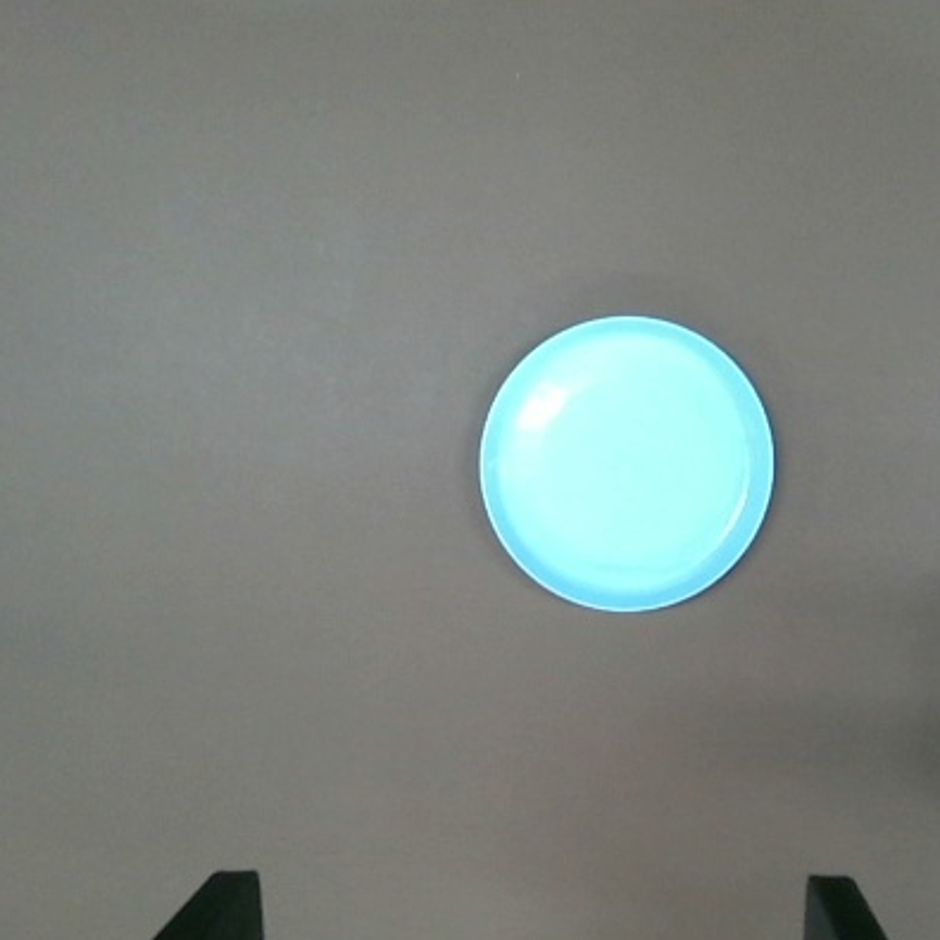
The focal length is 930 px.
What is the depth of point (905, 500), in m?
0.597
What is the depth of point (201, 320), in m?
0.605
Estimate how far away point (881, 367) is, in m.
0.588
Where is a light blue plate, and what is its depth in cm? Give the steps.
Position in the image: (627, 443)
Opposite edges: (627, 317), (627, 610)
Size in the image = 610 − 317 = 293 px
Physical size ≈ 18.6 cm
Distance = focal length × physical size / size in the image = 930 × 18.6 / 293 = 59.0 cm
